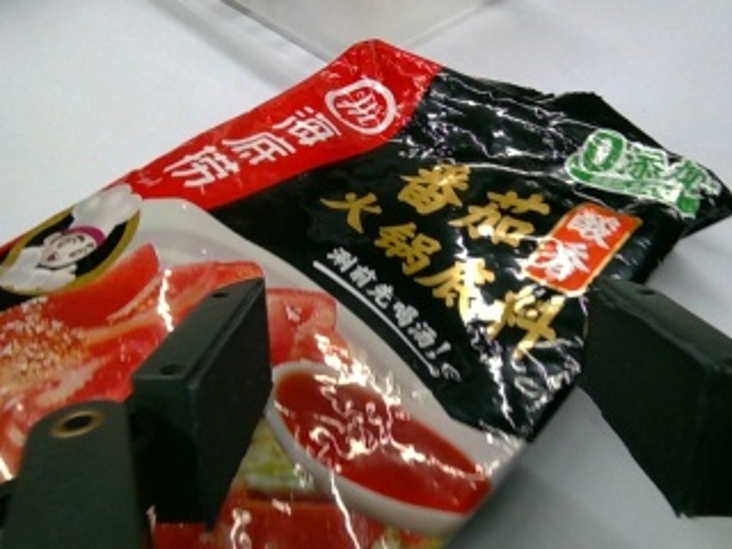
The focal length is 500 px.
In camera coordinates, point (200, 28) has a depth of 29.0 centimetres.
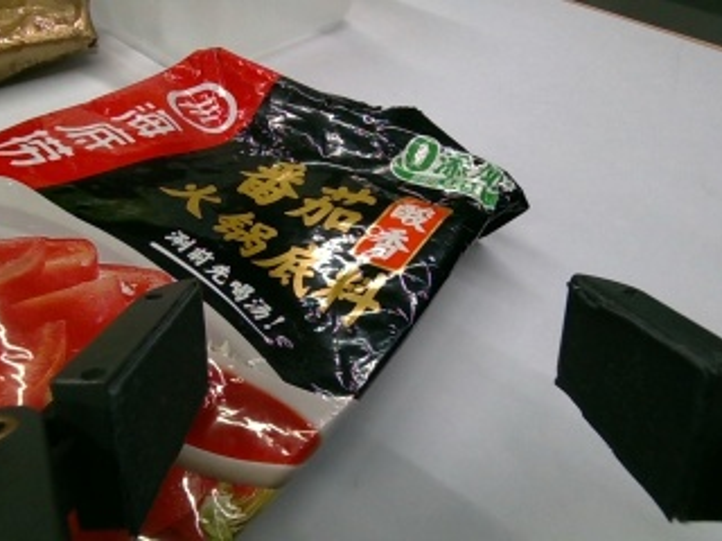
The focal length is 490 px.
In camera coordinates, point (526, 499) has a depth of 13.1 centimetres.
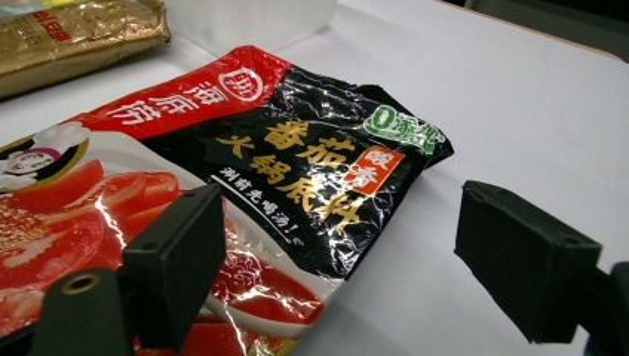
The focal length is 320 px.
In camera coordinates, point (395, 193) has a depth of 13.7 centimetres.
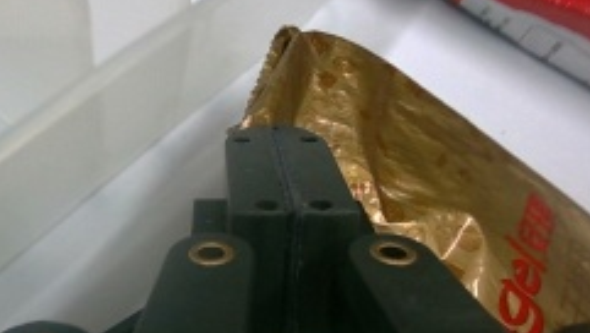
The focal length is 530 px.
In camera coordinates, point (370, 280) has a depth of 7.2 centimetres.
